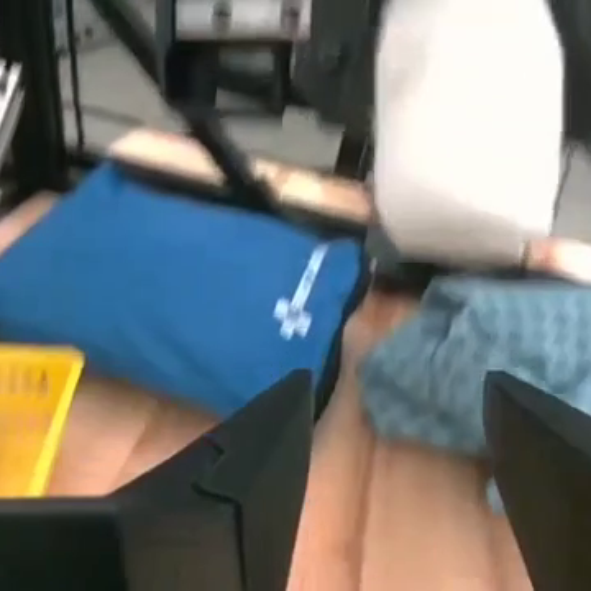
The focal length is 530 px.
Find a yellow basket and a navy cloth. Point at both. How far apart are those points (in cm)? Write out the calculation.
Yellow basket: pixel (2, 384), depth ≈ 26.7 cm
Navy cloth: pixel (151, 278), depth ≈ 32.0 cm
Gap in the image plane ≈ 7.9 cm
Depth gap = 32.0 - 26.7 = 5.3 cm
Total distance = sqrt(gap in the image plane^2 + depth gap^2) = sqrt(7.9^2 + 5.3^2) = 9.5 cm
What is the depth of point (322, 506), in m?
0.30
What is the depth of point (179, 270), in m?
0.33
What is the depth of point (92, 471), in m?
0.28
